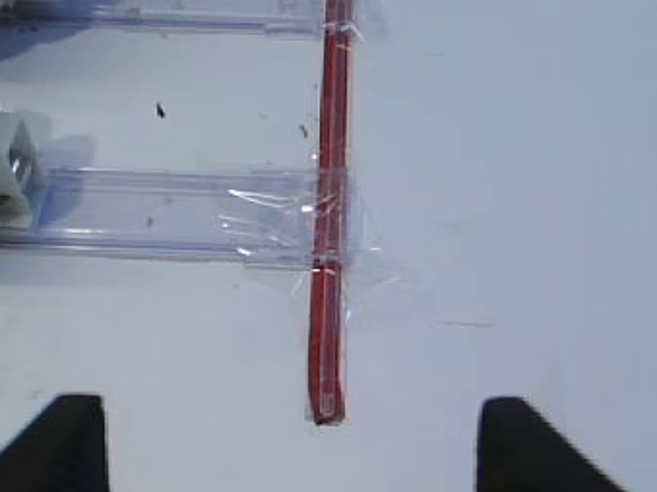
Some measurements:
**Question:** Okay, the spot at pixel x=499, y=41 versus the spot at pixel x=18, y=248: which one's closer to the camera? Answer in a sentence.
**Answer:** Of the spot at pixel x=499, y=41 and the spot at pixel x=18, y=248, the one in front from the camera's view is the spot at pixel x=18, y=248.

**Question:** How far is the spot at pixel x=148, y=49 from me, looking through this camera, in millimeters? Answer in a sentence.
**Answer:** The spot at pixel x=148, y=49 appears at a camera distance of 387 millimetres.

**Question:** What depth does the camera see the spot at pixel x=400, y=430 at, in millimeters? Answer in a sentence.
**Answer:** From the lens, the spot at pixel x=400, y=430 is about 299 millimetres away.

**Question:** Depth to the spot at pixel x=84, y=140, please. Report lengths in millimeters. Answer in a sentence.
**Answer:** The image puts the spot at pixel x=84, y=140 at a depth of 360 millimetres.

